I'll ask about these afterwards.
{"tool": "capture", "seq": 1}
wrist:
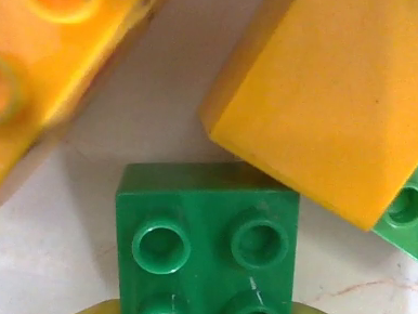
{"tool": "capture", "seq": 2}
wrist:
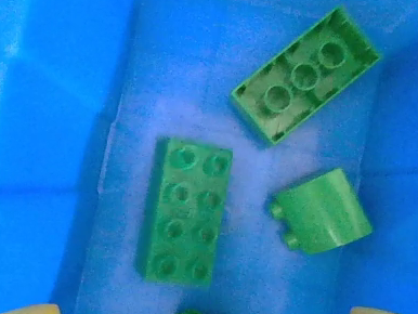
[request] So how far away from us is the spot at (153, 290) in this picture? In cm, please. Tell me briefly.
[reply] Somewhere near 20.8 cm.
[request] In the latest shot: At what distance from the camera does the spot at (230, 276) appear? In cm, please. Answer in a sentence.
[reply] The spot at (230, 276) sits about 20.9 cm away.
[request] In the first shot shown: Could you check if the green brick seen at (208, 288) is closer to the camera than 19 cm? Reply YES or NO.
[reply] YES
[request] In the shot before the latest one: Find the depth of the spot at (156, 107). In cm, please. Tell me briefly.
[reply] Estimated at 9.4 cm.
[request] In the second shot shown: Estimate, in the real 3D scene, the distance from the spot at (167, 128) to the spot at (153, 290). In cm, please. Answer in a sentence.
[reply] I get 8.1 cm.
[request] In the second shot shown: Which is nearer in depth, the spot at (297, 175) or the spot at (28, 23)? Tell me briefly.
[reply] Closer: the spot at (28, 23)
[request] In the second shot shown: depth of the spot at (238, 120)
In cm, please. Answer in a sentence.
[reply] The depth is 21.3 cm.
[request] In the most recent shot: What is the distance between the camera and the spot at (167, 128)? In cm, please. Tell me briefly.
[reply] 21.2 cm from the camera.
